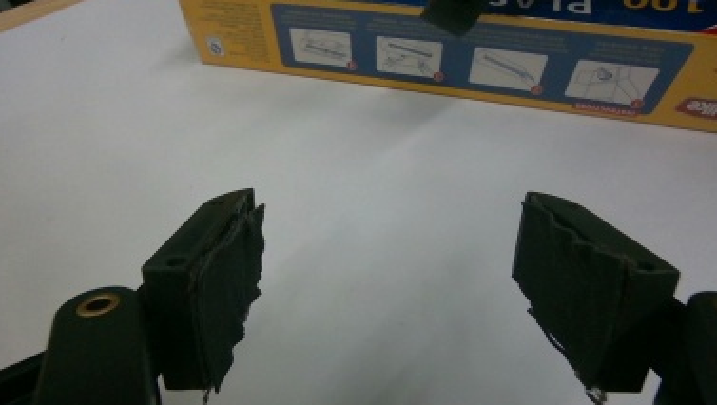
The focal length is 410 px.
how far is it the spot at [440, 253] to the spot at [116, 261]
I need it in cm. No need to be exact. 15 cm
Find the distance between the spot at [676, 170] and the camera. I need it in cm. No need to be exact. 21 cm
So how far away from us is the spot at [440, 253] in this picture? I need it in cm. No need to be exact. 19 cm
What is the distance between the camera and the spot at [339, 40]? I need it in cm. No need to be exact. 24 cm
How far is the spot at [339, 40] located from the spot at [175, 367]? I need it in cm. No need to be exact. 21 cm
